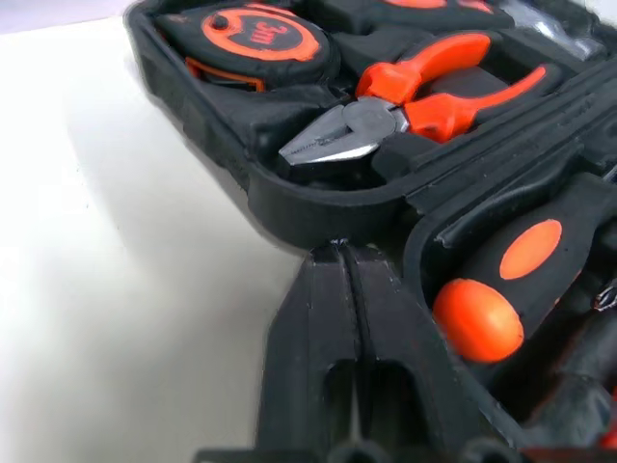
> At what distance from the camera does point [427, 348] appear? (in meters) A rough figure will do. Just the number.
0.06
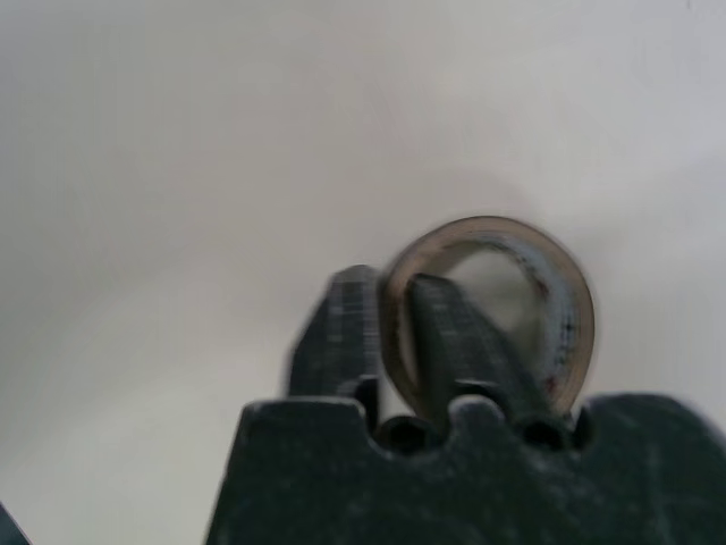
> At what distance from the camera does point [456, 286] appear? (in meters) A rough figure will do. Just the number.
0.11
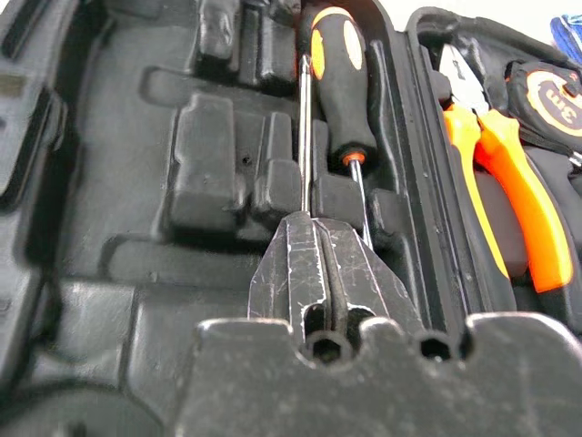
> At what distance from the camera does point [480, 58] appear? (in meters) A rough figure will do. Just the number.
0.20
